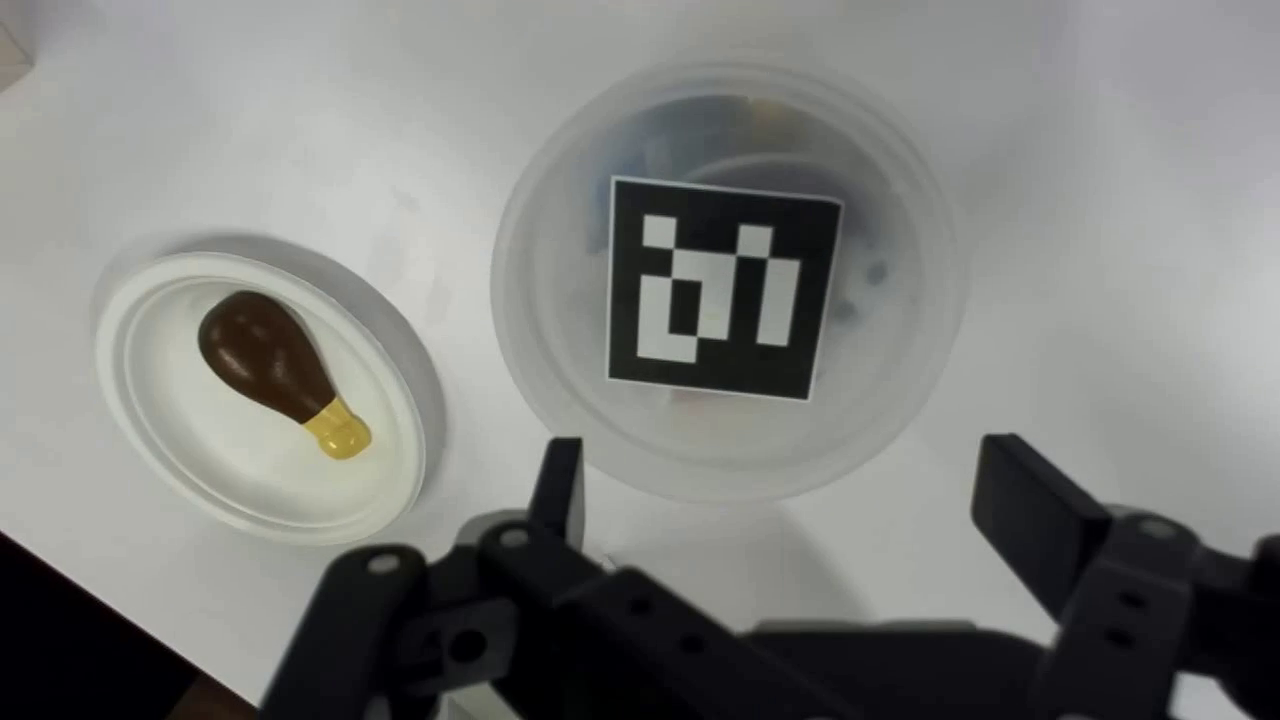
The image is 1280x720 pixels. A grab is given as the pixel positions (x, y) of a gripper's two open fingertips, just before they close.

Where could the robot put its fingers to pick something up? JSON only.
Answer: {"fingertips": [[352, 416], [461, 420]]}

